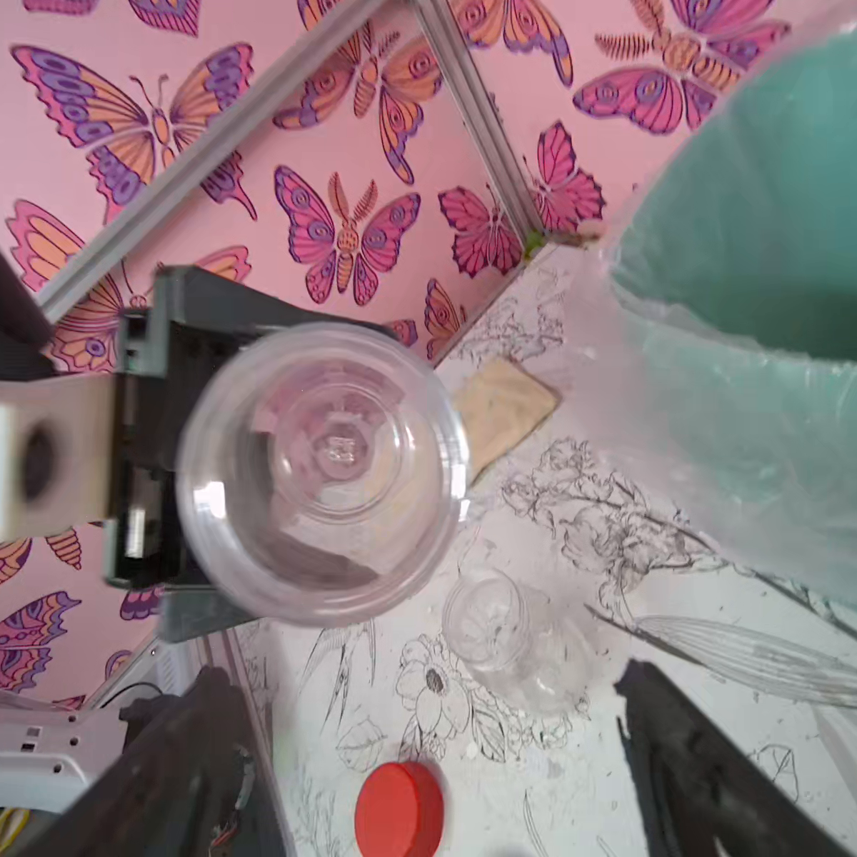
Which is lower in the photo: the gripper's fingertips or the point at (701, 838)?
The point at (701, 838).
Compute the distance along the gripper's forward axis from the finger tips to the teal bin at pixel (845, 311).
0.294 metres.
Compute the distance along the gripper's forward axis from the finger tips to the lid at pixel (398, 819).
0.146 metres.
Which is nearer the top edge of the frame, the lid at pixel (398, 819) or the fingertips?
The fingertips.
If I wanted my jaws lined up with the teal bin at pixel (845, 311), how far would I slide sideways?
0.309 metres to the right.
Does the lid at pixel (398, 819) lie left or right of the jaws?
Left.
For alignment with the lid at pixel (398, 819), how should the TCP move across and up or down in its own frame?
0.024 metres to the left and 0.344 metres down.
